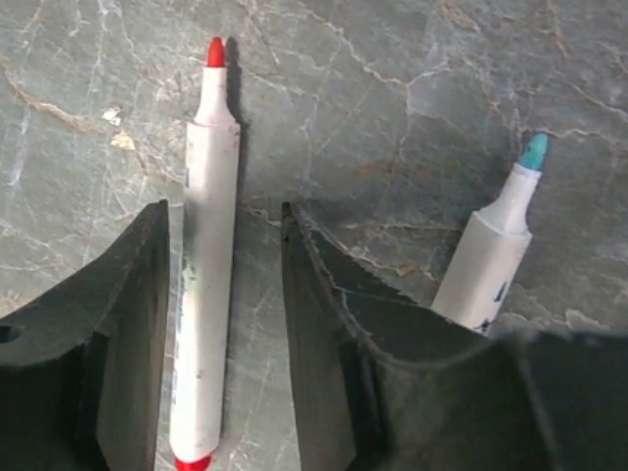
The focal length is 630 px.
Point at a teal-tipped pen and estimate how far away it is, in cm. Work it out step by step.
Position in the image: (495, 245)
Endpoints: (470, 215), (530, 241)
Size in pixels = sqrt((530 - 470)**2 + (241 - 215)**2) = 65 px
Physical size ~ 1.3 cm
Depth = focal length * physical size / size in pixels = 630 * 1.3 / 65 = 12.6 cm
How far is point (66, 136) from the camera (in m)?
0.170
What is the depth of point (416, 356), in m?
0.040
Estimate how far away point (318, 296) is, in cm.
9.2
